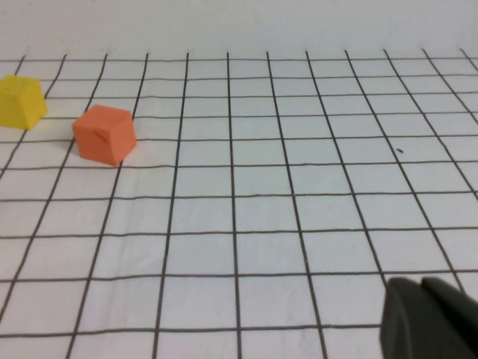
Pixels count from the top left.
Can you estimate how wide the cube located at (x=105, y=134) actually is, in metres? Around 0.046 metres, I'd say.
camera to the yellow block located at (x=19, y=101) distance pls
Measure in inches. The yellow block located at (x=19, y=101) sits about 13.7 inches away.
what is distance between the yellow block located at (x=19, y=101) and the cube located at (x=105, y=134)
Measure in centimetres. 8.5 centimetres or so.
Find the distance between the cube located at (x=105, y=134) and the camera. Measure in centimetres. About 31.7 centimetres.
